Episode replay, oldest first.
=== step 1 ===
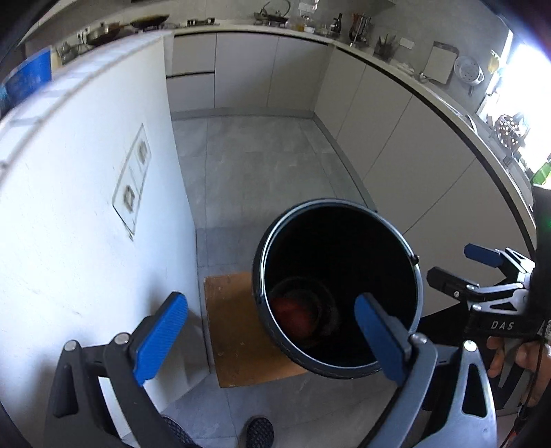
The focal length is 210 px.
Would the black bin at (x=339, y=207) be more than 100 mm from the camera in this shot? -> Yes
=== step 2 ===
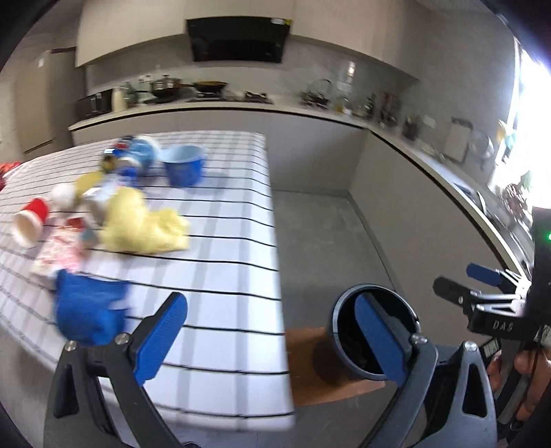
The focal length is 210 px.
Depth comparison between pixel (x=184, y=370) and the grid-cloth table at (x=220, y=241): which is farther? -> grid-cloth table at (x=220, y=241)
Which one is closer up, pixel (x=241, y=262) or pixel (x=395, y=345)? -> pixel (x=395, y=345)
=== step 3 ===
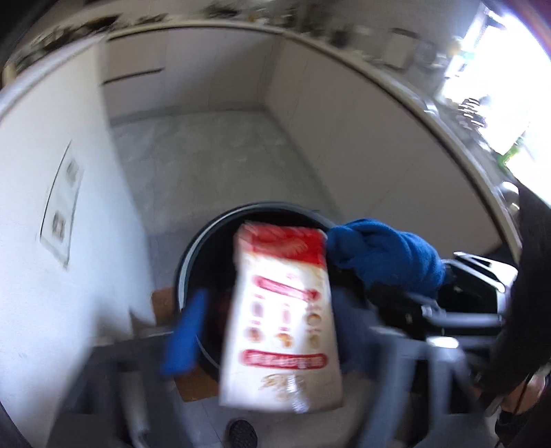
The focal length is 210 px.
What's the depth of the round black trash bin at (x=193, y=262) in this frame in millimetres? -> 220
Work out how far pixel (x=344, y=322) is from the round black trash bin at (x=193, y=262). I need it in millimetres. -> 176
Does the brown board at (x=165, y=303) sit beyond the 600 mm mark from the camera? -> No
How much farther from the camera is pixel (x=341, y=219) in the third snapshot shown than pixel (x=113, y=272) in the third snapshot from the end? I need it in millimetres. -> 949
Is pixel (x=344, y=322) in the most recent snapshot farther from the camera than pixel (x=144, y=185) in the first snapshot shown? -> No
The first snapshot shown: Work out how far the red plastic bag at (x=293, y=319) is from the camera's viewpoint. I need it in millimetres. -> 387
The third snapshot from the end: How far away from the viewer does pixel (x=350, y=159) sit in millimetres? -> 1280
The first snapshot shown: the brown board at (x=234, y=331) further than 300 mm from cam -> Yes
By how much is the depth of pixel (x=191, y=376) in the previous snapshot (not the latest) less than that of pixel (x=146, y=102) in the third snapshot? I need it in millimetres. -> 1021
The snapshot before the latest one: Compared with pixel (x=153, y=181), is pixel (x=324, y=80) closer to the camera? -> No
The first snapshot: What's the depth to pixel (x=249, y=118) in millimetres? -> 1541
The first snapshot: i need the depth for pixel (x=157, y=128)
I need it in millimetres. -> 362
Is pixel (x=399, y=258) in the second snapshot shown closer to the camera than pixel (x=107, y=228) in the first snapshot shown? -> No
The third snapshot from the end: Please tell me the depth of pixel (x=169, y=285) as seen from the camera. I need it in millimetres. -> 420
